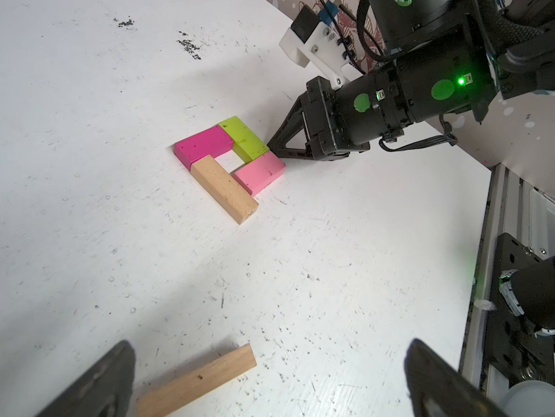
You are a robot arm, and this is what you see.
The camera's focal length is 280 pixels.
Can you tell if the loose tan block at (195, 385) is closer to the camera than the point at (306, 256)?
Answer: Yes
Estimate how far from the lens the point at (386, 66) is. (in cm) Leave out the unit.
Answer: 23.8
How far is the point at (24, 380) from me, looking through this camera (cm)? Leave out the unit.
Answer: 16.8
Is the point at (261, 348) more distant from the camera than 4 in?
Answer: Yes
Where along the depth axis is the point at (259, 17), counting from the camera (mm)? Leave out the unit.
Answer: 532
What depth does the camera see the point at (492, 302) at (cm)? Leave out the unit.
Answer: 33.3
